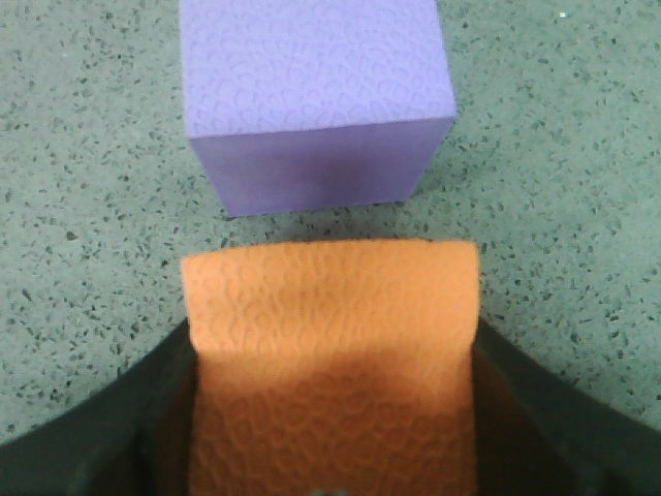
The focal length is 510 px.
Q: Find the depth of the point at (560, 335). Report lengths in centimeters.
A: About 15.8 cm
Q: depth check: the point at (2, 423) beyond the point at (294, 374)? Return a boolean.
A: True
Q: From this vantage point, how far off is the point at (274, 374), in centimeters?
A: About 9.3 cm
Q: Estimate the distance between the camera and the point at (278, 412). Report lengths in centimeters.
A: About 9.2 cm
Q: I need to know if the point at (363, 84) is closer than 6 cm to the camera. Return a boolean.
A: False
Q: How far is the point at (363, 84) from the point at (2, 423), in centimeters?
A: About 13.8 cm
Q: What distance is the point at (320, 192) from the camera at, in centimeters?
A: About 15.0 cm
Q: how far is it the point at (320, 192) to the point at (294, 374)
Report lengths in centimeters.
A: About 6.8 cm
